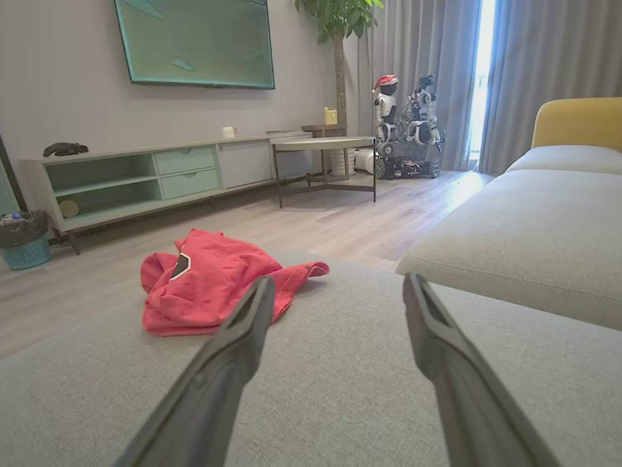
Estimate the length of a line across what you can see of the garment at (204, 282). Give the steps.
Real size ≈ 23.6 cm
Endpoints: (141, 284), (308, 279)
Size in the image = √((308 − 141)² + (284 − 279)²) = 167 px
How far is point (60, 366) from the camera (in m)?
0.328
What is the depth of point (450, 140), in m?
3.535
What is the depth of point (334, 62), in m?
3.406
